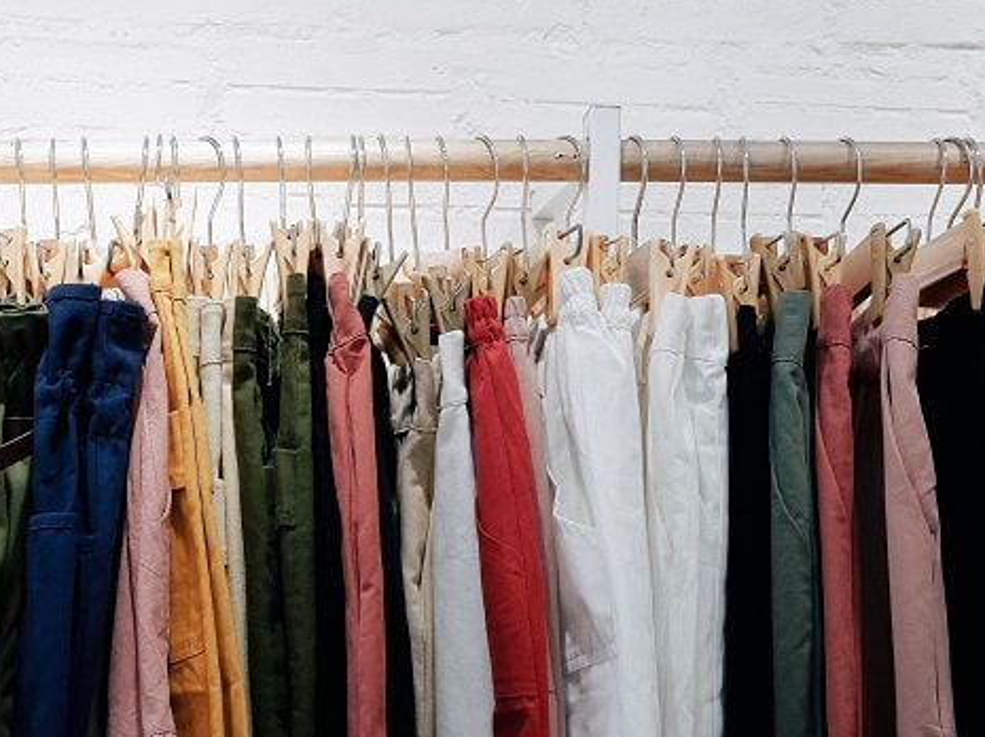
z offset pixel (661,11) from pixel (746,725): 0.6 m.
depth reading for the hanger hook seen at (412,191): 1.7 m.
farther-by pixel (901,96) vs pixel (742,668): 0.6 m.
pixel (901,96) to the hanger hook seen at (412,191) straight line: 0.7 m.
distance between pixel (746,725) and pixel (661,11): 0.9 m.
